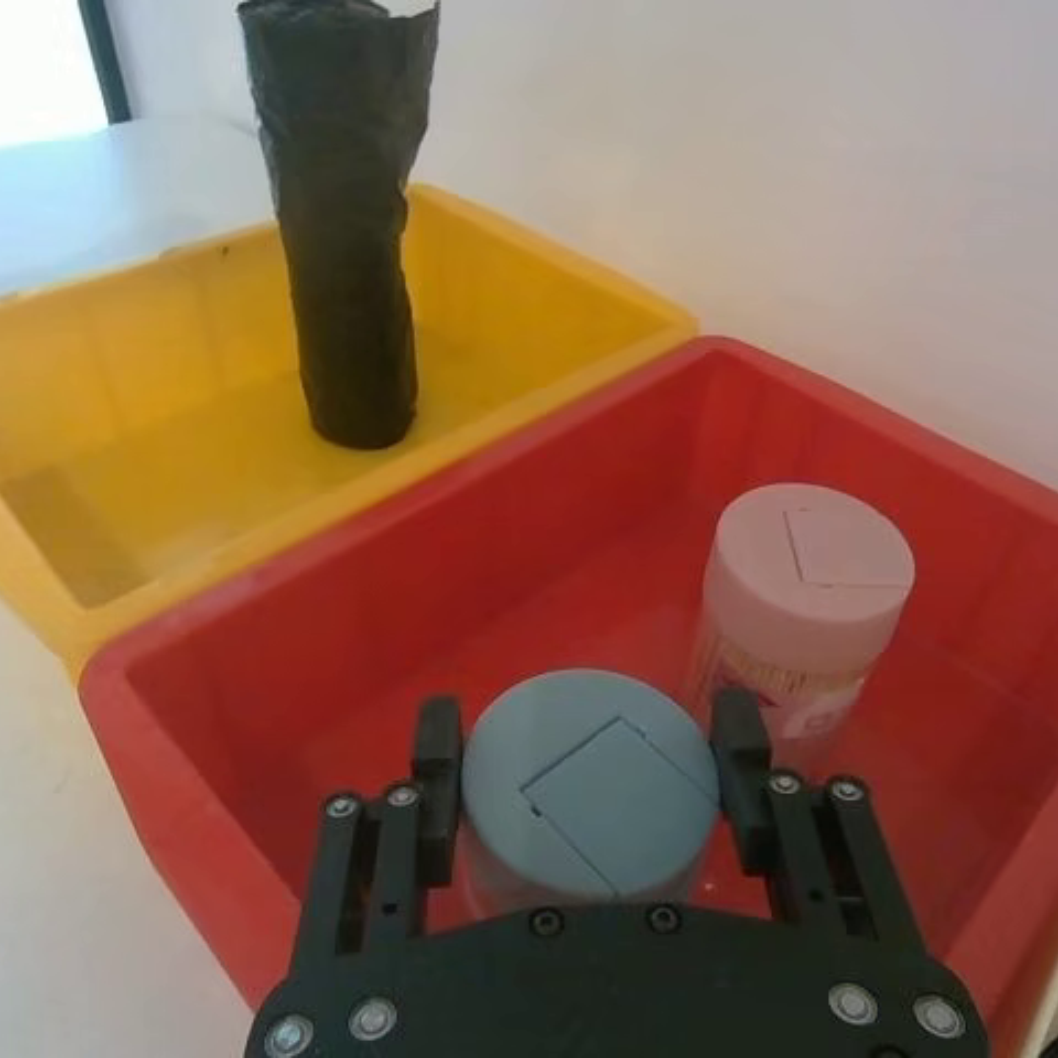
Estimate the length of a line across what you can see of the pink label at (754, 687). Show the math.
Physical span ≈ 3.8 cm
Opposite edges: (696, 672), (845, 712)
Span in pixels = √((845 - 696)² + (712 - 672)²) = 154 px
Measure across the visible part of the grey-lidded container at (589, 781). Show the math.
Physical span ≈ 4.6 cm
Opposite edges: (463, 785), (717, 785)
Span in pixels = 717 - 463 = 254 px
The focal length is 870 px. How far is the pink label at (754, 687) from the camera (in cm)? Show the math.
Distance from the camera = focal length · physical span / span in pixels = 870 · 3.8 / 154 = 21.5 cm
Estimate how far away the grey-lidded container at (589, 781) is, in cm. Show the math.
Distance from the camera = focal length · physical span / span in pixels = 870 · 4.6 / 254 = 15.8 cm
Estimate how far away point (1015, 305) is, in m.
0.29
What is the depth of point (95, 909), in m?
0.22
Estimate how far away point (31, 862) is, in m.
0.23
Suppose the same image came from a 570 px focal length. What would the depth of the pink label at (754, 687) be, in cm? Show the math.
Distance from the camera = focal length · physical span / span in pixels = 570 · 3.8 / 154 = 14.1 cm
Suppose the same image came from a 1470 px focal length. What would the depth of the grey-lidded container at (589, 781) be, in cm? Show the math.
Distance from the camera = focal length · physical span / span in pixels = 1470 · 4.6 / 254 = 26.6 cm
